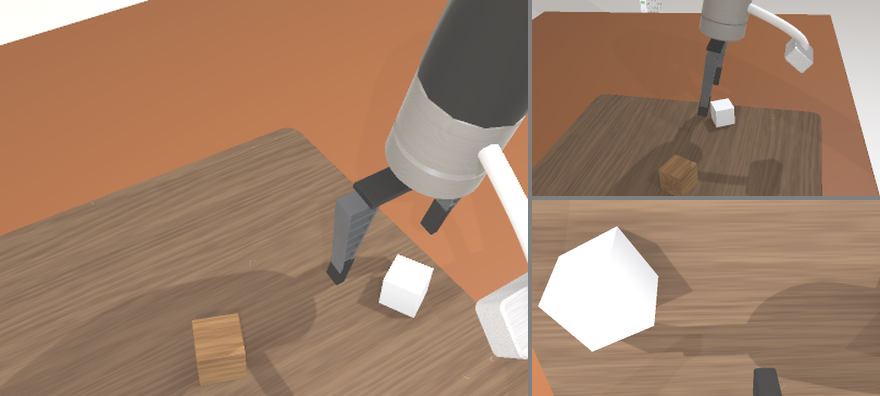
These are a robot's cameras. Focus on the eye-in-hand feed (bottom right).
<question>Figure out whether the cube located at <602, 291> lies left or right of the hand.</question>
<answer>Left</answer>
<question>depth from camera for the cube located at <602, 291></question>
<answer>15 cm</answer>
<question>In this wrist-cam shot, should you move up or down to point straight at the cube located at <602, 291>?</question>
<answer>Up</answer>
